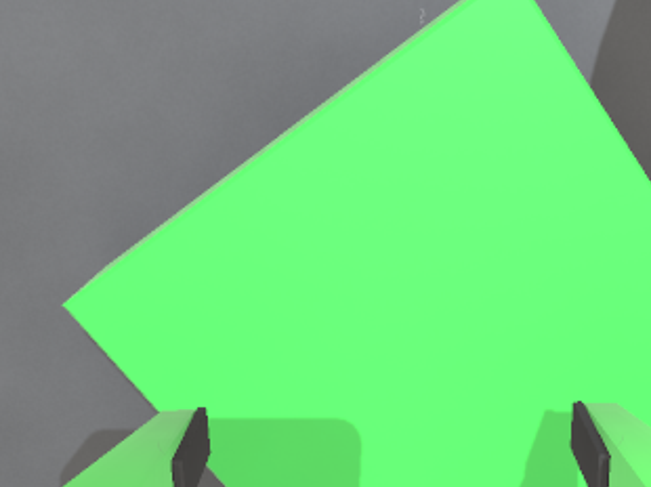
In the real scene, point (238, 187) and the box located at (439, 334) are separated by 0.046 meters, point to point.
The camera sees the box located at (439, 334) at a depth of 0.149 meters.
When point (76, 391) and point (238, 187) are compared by camera distance, the farther is point (76, 391).
Relative to the camera, point (160, 248) sits at a depth of 0.149 meters.
From the lens, point (301, 427) is about 0.156 meters away.
